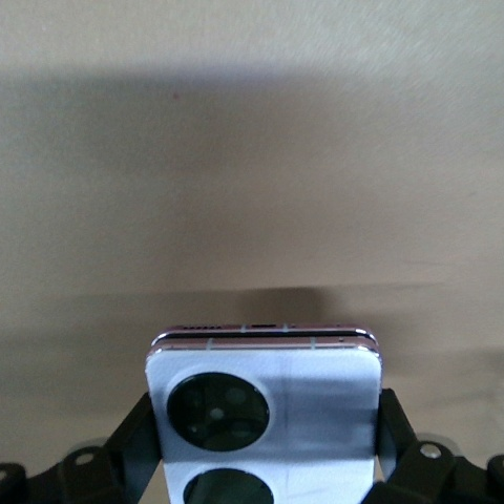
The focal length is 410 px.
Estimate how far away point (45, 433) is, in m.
0.199
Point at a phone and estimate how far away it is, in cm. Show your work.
Position in the image: (267, 406)
Endpoints: (155, 414), (376, 414)
Apparent size = 376 - 155 = 221 px
Real size: about 7.3 cm
Distance = focal length * real size / apparent size = 410 * 7.3 / 221 = 13.5 cm
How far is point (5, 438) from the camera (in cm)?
20.0
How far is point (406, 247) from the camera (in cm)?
16.8
